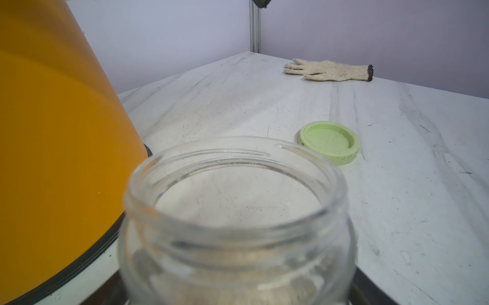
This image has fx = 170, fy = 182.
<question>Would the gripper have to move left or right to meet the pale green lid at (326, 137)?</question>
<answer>right</answer>
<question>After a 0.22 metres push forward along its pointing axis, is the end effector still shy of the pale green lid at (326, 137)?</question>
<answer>no</answer>
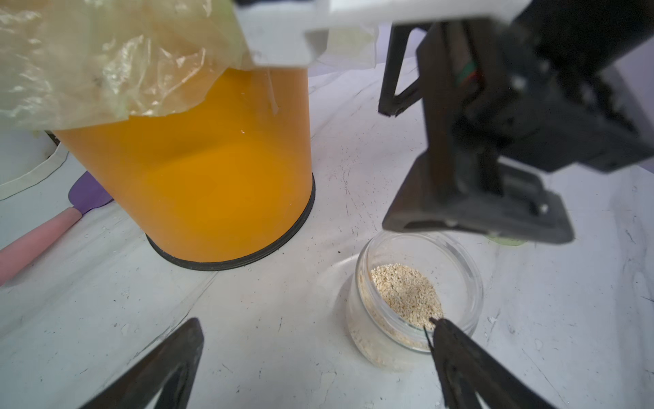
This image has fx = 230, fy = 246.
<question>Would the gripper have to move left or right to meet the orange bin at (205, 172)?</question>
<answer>left</answer>
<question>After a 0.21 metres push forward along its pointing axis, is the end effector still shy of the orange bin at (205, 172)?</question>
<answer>no</answer>
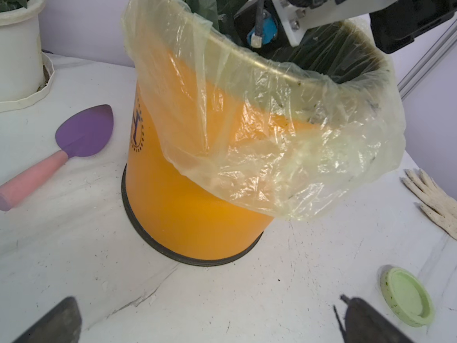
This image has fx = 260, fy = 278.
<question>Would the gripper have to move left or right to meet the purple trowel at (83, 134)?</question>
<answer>left</answer>
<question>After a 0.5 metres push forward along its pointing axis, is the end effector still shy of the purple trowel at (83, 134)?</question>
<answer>no</answer>
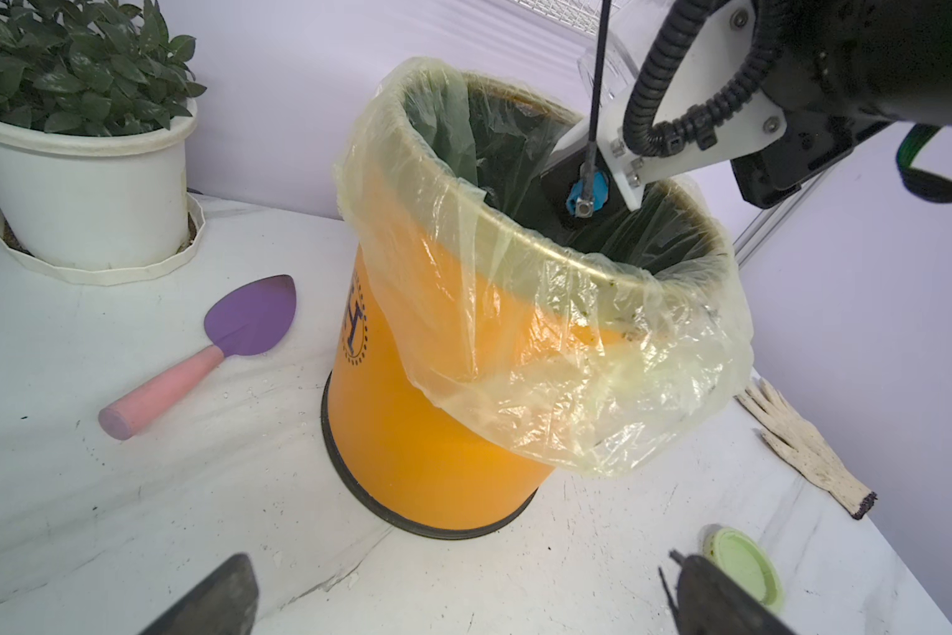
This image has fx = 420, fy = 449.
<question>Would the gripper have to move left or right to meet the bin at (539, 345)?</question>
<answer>right</answer>
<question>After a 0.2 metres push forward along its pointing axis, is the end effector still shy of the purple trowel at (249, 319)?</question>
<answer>yes</answer>
